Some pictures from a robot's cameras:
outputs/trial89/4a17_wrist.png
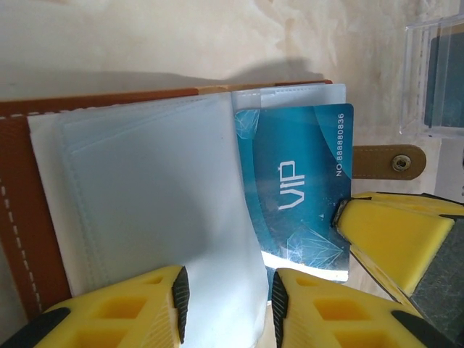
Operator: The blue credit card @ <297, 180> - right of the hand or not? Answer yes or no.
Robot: yes
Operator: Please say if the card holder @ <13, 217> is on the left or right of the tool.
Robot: left
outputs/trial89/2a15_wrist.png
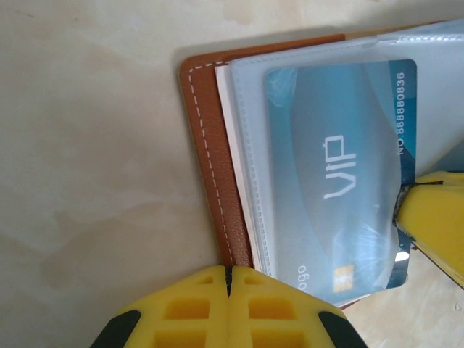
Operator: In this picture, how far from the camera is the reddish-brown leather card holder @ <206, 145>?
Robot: 8.0 cm
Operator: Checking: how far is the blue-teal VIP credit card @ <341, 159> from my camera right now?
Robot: 9.1 cm
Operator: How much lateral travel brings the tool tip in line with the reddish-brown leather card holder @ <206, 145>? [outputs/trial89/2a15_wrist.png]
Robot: 0.7 cm left
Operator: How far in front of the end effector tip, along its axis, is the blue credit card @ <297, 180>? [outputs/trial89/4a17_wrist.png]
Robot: 3.8 cm
